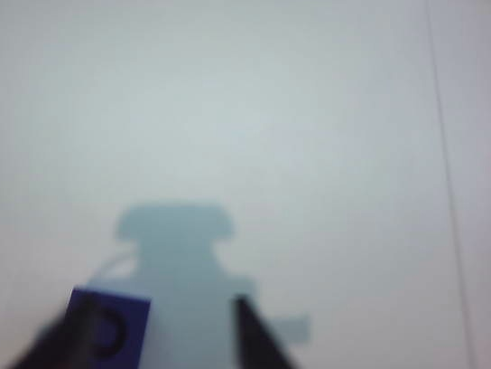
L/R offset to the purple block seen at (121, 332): Left: 4.8 cm
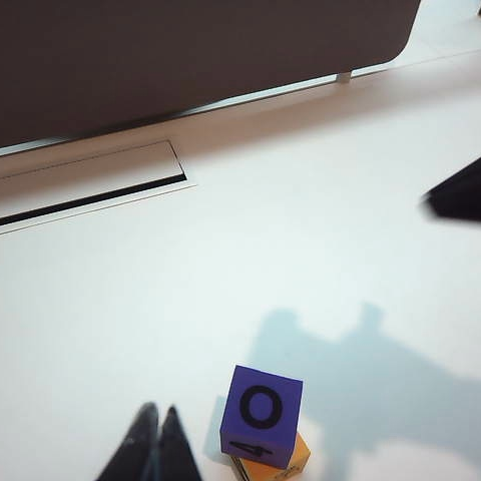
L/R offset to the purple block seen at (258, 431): Right: 4.4 cm
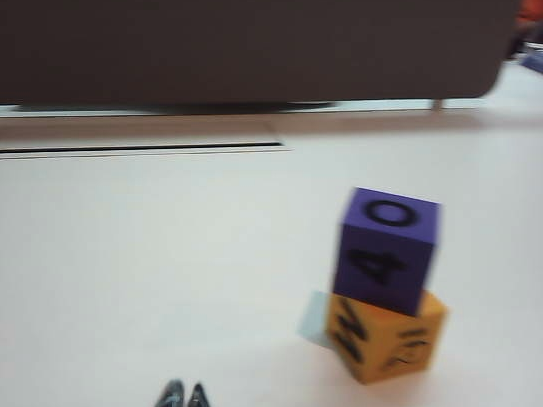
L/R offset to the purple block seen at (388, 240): Right: 9.4 cm
